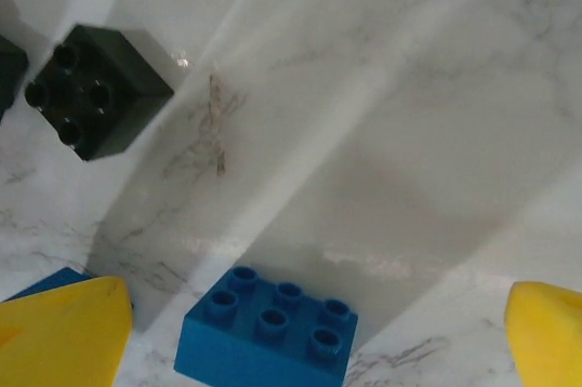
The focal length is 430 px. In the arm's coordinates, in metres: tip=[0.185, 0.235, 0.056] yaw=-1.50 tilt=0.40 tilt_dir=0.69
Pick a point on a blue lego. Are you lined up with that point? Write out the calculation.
Blue lego: at (256, 335)
Spot straight below the gripper: (353, 234)
Error right in the image ≈ -0.023 m
Error up in the image ≈ -0.022 m
Image right, in the arm's axes = (cos(yaw), sin(yaw)) = (cos(-1.50), sin(-1.50)) = (0.071, -0.997)
Image up, in the arm's axes = (-sin(yaw), cos(yaw)) = (0.997, 0.071)
Move = error right × image right + error up × image up = -0.023 × (0.071, -0.997) + (-0.022) × (0.997, 0.071) = (-0.024, 0.021) m
Target = tip + move = (0.185, 0.235) + (-0.024, 0.021) = (0.161, 0.256) m
Distance to move = √((-0.024)² + 0.021²) = 0.032 m
Lined up (within 0.02 m)? 0.032 ≥ 0.02, so no
